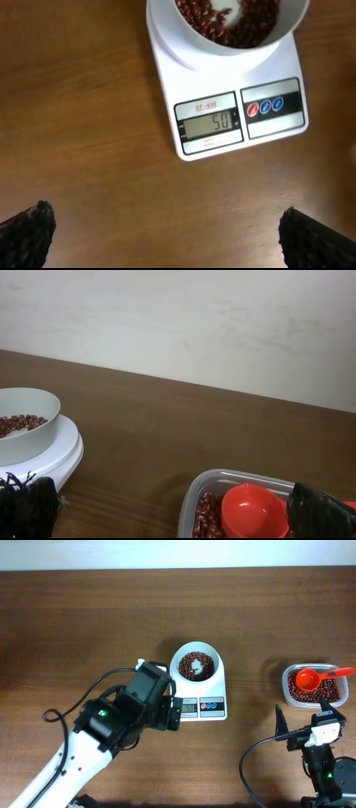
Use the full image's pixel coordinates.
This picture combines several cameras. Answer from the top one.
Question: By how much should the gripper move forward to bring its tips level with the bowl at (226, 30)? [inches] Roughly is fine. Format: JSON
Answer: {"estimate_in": 7}

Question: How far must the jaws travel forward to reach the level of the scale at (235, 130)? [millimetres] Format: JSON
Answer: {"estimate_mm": 167}

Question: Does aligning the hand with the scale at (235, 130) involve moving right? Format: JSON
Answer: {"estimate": true}

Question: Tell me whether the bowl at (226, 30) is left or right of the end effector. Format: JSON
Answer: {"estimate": "right"}

